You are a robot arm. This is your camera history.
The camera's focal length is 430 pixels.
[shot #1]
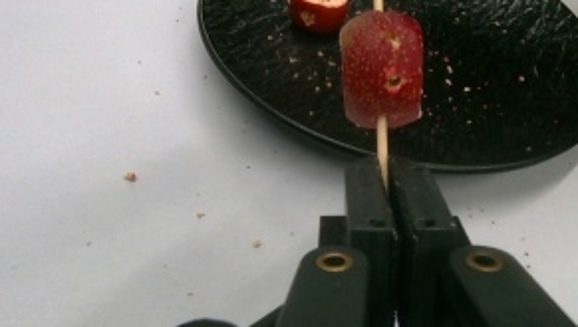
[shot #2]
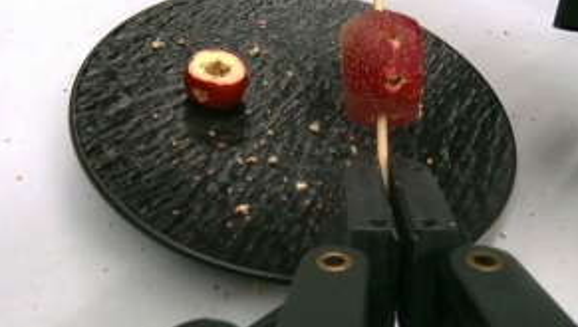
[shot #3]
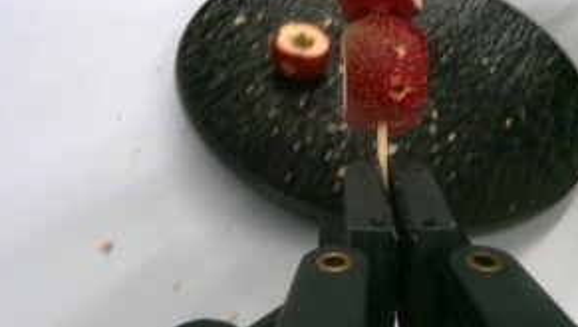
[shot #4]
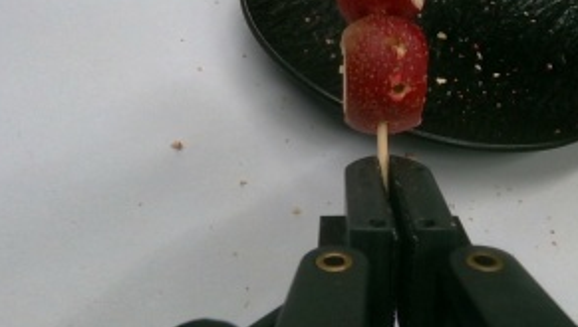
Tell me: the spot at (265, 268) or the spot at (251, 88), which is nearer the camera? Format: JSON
{"value": "spot at (265, 268)"}
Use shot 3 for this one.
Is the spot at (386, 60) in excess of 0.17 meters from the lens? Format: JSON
{"value": false}
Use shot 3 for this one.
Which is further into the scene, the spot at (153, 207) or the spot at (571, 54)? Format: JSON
{"value": "spot at (571, 54)"}
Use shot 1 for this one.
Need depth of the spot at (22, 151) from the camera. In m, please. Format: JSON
{"value_m": 0.178}
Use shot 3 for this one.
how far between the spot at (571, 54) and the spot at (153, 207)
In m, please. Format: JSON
{"value_m": 0.271}
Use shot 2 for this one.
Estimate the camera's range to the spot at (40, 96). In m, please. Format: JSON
{"value_m": 0.223}
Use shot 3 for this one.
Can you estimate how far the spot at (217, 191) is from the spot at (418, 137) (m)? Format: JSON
{"value_m": 0.096}
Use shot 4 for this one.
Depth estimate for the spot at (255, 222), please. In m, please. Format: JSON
{"value_m": 0.160}
